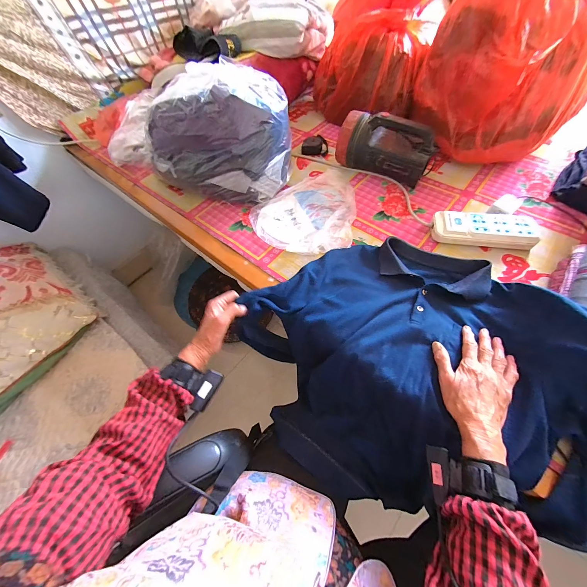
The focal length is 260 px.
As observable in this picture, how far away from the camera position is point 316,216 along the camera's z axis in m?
0.637

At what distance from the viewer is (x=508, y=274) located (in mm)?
522

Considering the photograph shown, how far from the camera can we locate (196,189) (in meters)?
0.656

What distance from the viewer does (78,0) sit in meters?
0.791

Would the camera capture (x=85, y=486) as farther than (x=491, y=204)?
No

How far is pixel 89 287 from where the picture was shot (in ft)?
3.032

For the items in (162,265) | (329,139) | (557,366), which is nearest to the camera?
(557,366)

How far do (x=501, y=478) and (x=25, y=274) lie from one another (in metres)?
1.213

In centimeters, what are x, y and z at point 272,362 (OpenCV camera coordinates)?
(-9.2, 30.9, 114.7)

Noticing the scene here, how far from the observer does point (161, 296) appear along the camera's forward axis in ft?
4.010

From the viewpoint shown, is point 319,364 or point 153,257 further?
point 153,257

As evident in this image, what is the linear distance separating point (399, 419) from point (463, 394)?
0.148 metres

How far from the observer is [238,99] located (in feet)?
1.775

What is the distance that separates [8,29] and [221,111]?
780mm

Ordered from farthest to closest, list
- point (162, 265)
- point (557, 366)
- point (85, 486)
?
point (162, 265) > point (557, 366) > point (85, 486)

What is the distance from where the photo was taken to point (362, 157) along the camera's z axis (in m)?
0.672

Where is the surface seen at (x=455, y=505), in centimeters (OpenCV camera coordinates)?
(19.3, 25.3, 30.6)

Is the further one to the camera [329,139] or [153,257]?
[153,257]

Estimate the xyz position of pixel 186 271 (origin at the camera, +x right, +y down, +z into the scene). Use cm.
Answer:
(-55.4, -11.5, 133.3)

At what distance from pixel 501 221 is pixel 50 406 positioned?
1.209m

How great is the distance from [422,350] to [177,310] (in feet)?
3.969

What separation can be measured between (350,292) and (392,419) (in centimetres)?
25.3

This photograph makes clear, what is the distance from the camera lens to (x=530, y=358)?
0.407 m
